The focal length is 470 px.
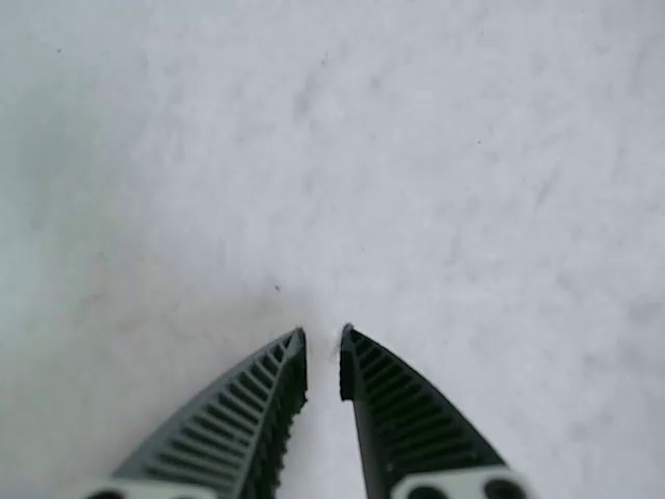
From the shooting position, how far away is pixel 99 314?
0.147 meters

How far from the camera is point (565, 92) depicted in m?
0.159

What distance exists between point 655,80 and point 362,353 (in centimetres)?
13.8

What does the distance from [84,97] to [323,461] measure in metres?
0.145

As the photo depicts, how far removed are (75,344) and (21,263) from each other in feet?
0.110

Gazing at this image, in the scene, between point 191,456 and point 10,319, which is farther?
point 10,319

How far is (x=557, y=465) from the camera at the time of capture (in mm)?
132

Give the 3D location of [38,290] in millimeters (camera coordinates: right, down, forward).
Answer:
(-93, 12, 150)

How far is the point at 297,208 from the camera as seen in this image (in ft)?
0.502

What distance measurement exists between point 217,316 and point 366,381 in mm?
58

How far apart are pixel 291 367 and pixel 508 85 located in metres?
0.119

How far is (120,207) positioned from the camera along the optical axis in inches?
6.11

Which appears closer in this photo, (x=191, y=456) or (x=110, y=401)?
(x=191, y=456)

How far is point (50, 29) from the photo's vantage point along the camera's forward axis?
0.568ft

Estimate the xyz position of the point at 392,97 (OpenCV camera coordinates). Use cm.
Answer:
(2.1, -5.3, 16.1)

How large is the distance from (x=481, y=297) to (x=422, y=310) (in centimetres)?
1.9

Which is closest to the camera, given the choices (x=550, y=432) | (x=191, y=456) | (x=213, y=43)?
(x=191, y=456)

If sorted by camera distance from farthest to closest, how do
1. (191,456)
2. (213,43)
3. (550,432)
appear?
(213,43)
(550,432)
(191,456)

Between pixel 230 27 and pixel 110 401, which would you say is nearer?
pixel 110 401

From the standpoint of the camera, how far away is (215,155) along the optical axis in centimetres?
15.9

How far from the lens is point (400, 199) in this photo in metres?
0.152

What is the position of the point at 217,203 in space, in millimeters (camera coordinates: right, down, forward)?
(-38, -16, 154)

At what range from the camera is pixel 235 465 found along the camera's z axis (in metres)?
0.081
